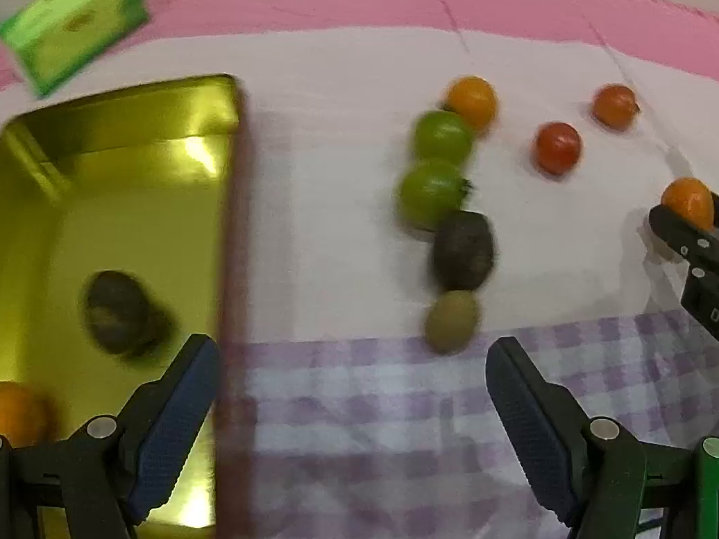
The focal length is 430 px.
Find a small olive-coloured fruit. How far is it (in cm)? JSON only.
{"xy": [452, 322], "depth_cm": 17.0}
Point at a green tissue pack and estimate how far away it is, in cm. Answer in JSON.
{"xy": [75, 27], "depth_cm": 27.9}
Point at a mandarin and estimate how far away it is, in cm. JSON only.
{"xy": [13, 412], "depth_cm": 13.7}
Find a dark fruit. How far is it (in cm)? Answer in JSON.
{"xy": [117, 311], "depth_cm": 16.8}
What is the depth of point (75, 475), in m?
0.055
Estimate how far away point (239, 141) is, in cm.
19.1
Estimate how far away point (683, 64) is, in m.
0.316
